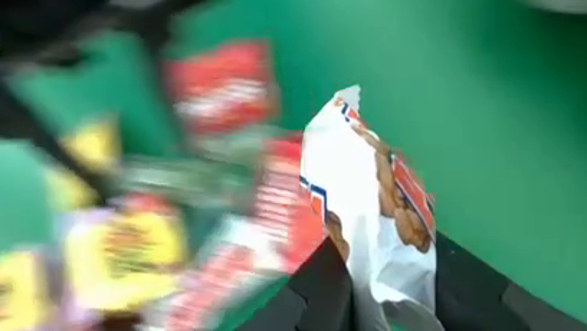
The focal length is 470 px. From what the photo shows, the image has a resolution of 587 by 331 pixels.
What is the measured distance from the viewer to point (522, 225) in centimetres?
25.6

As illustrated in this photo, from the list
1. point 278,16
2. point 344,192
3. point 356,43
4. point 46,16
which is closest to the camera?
point 344,192

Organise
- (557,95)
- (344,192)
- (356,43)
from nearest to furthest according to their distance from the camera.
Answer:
1. (344,192)
2. (557,95)
3. (356,43)

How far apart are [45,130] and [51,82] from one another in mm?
252

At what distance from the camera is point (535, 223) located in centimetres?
25.4

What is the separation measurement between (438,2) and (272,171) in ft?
0.537

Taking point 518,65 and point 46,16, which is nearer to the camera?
point 46,16

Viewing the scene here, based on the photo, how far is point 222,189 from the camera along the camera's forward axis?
1.082ft

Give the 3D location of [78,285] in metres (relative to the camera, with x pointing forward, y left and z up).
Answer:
(0.324, 0.144, -0.081)

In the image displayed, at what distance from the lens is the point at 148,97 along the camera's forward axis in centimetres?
39.0

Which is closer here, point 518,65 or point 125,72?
point 518,65

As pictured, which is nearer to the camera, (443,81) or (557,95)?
(557,95)

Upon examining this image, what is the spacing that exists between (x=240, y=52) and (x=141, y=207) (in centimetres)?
13.7

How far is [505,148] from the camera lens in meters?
0.272

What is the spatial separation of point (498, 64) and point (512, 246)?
0.381 ft

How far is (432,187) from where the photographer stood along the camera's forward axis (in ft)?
0.929

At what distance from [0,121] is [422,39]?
0.247 metres

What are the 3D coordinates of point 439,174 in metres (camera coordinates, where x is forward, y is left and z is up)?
(0.283, -0.091, -0.006)

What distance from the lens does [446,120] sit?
0.291 meters

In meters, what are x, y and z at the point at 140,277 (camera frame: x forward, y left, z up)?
(0.319, 0.102, -0.075)

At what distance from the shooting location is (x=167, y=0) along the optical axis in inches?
9.02

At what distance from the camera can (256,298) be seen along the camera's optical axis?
11.88 inches
